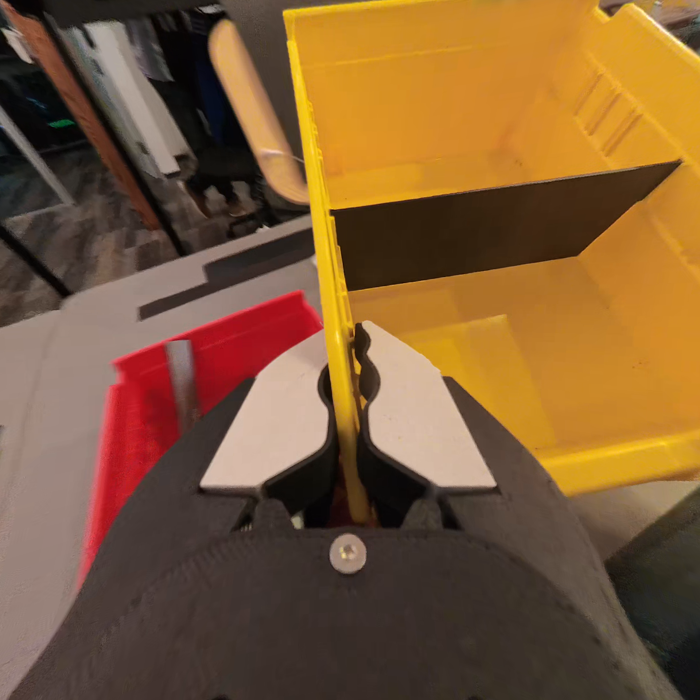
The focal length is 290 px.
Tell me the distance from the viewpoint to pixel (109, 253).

roughly 2.244 m

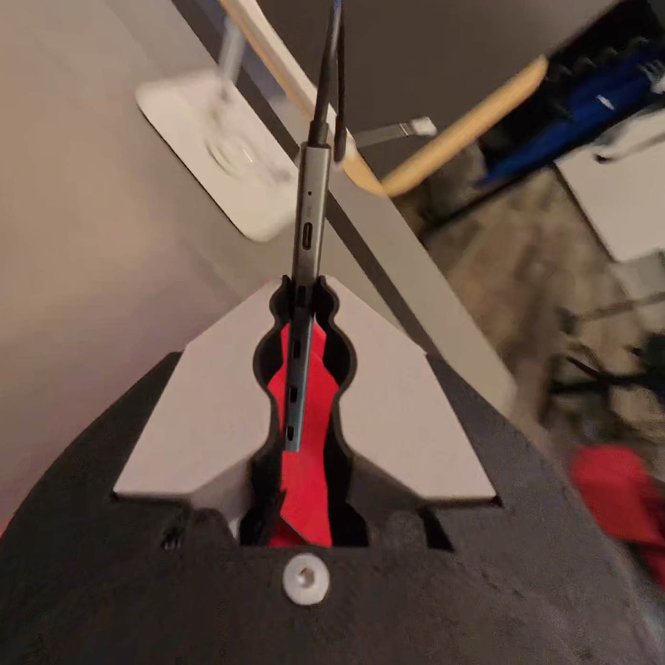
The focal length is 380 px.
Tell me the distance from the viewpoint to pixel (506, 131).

roughly 1.714 m

